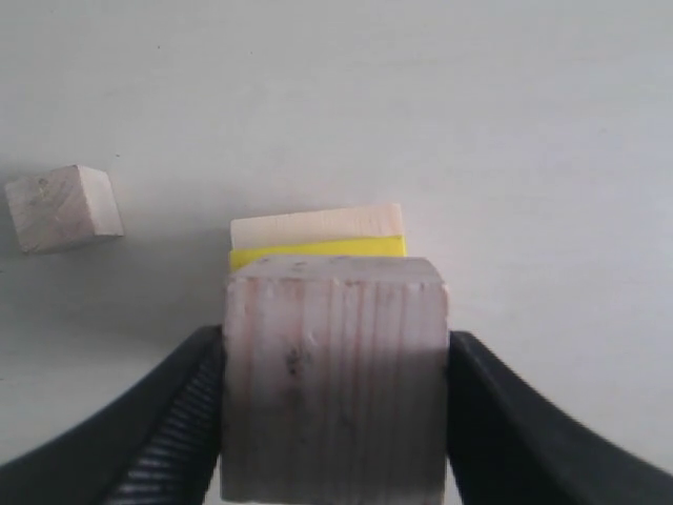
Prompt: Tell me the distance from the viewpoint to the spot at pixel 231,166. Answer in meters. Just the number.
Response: 0.309

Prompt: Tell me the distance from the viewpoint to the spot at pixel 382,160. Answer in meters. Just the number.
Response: 0.313

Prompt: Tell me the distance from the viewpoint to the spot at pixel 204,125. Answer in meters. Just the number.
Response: 0.308

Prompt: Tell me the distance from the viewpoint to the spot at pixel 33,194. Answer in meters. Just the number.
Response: 0.264

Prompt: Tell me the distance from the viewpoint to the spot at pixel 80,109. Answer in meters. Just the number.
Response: 0.305

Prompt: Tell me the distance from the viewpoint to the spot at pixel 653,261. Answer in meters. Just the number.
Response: 0.321

